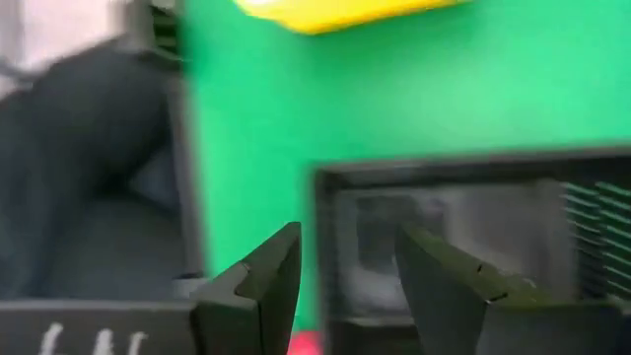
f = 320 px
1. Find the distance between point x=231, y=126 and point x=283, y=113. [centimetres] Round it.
Approx. 5cm
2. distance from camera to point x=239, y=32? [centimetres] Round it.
Approx. 26cm
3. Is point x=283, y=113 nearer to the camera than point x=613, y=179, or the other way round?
Point x=613, y=179
